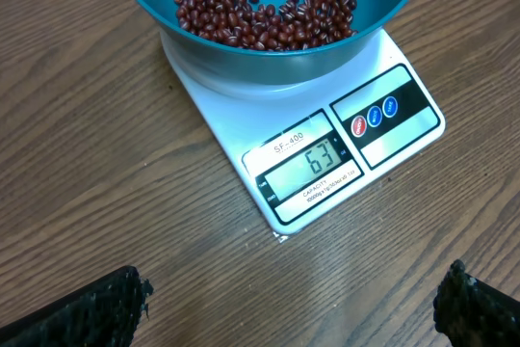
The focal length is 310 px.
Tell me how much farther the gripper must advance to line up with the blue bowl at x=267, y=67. 0.09 m
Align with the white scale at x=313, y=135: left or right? right
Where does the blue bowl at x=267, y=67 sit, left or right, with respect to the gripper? left
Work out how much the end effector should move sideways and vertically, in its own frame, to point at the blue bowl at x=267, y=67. 0.01 m to the left and 0.05 m up
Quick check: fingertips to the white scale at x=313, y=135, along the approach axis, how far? 0.14 m
